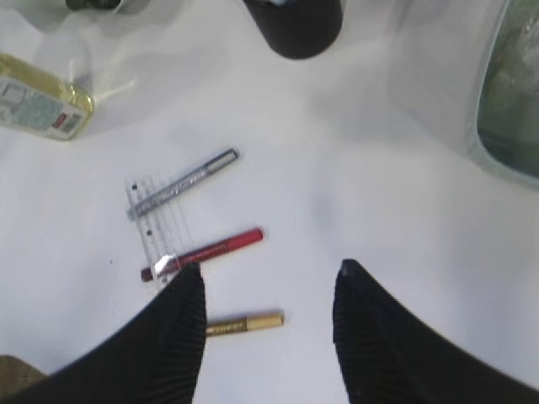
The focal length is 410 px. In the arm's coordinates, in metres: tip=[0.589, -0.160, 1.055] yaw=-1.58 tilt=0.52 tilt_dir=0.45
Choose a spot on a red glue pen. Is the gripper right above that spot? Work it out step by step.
Red glue pen: at (211, 251)
Going straight down, the gripper lands at: (333, 222)
Error right in the image ≈ -0.113 m
Error up in the image ≈ -0.027 m
Image right, in the arm's axes = (cos(yaw), sin(yaw)) = (cos(-1.58), sin(-1.58)) = (-0.009, -1.000)
Image up, in the arm's axes = (-sin(yaw), cos(yaw)) = (1.000, -0.009)
Move = error right * image right + error up * image up = -0.113 * (-0.009, -1.000) + (-0.027) * (1.000, -0.009) = (-0.026, 0.113) m
Target = tip + move = (0.589, -0.160) + (-0.026, 0.113) = (0.563, -0.047) m
Length of the move = sqrt((-0.026)^2 + 0.113^2) = 0.116 m
Lined up (within 0.02 m)? 0.116 >= 0.02, so no
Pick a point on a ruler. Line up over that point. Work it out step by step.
Ruler: at (162, 220)
Going straight down, the gripper lands at: (333, 222)
Error right in the image ≈ -0.171 m
Error up in the image ≈ 0.000 m
Image right, in the arm's axes = (cos(yaw), sin(yaw)) = (cos(-1.58), sin(-1.58)) = (-0.009, -1.000)
Image up, in the arm's axes = (-sin(yaw), cos(yaw)) = (1.000, -0.009)
Move = error right * image right + error up * image up = -0.171 * (-0.009, -1.000) + 0.000 * (1.000, -0.009) = (0.002, 0.171) m
Target = tip + move = (0.589, -0.160) + (0.002, 0.171) = (0.591, 0.011) m
Length of the move = sqrt(0.002^2 + 0.171^2) = 0.171 m
Lined up before the move (within 0.02 m)? 0.171 >= 0.02, so no
